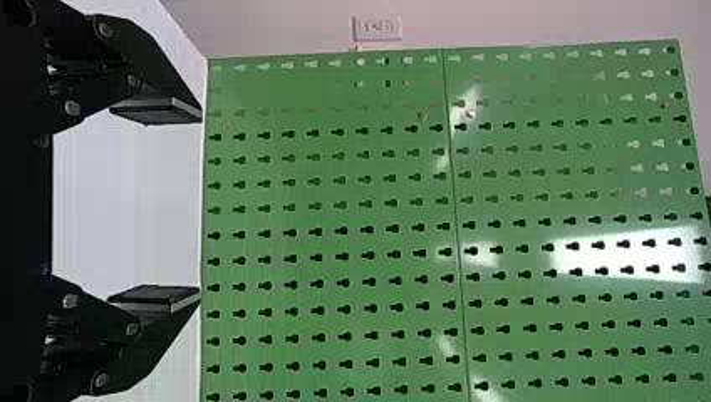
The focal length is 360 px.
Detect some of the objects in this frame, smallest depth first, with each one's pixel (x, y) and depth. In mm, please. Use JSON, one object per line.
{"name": "green metal pegboard", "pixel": [524, 223], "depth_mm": 720}
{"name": "white wall socket", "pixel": [366, 29], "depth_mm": 930}

